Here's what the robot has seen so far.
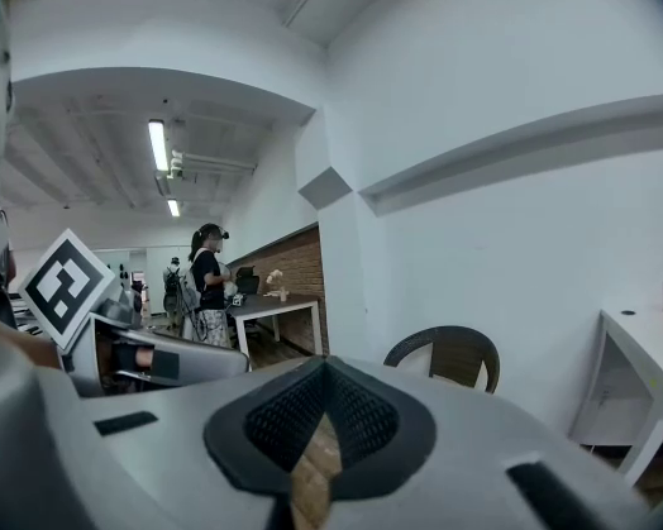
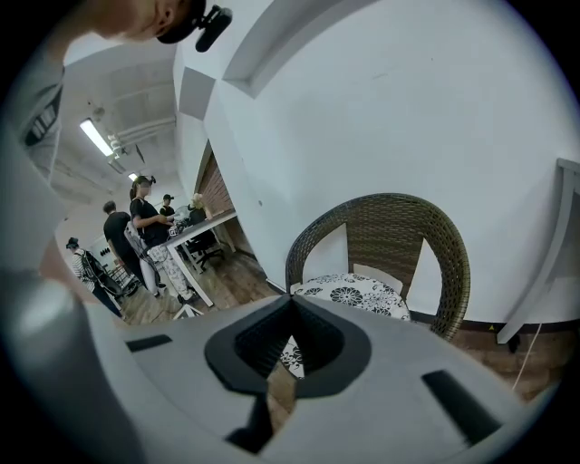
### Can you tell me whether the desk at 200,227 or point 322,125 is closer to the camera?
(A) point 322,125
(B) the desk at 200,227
A

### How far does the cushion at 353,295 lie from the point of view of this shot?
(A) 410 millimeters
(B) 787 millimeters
A

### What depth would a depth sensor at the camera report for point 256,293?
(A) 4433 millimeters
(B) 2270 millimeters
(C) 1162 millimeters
C

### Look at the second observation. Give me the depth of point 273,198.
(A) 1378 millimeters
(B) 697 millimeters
B

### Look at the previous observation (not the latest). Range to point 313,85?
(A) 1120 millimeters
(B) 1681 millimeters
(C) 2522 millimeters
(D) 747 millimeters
A

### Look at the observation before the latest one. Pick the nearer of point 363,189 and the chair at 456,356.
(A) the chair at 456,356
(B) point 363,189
A

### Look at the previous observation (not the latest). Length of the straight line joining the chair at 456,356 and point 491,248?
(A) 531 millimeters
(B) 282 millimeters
A

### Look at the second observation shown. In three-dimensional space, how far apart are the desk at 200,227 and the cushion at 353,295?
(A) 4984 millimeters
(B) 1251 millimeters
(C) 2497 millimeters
B

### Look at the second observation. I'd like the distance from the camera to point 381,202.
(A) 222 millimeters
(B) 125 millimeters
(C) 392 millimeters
C

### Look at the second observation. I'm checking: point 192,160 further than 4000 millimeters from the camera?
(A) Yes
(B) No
B

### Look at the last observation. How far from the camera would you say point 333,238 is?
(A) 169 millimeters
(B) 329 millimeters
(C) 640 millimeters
C

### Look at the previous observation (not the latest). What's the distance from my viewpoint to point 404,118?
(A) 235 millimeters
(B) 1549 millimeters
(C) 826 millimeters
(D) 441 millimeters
C

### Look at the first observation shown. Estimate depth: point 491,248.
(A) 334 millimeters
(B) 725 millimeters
B

